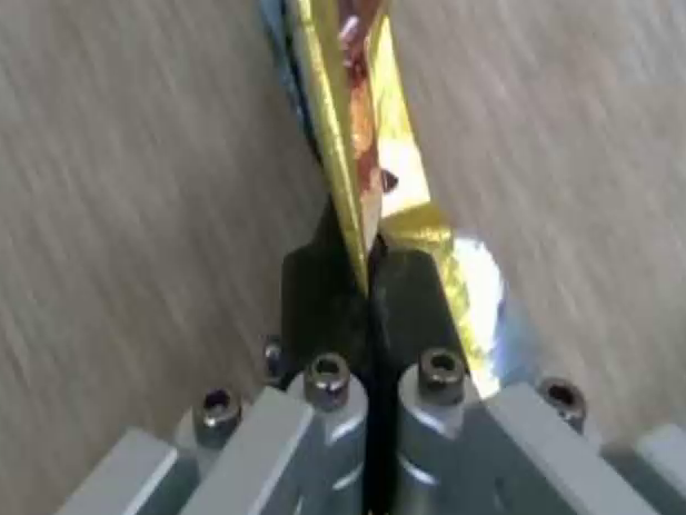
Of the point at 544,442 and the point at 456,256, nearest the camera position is the point at 544,442.
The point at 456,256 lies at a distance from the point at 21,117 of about 0.10 metres.
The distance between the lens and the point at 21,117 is 0.10 metres.
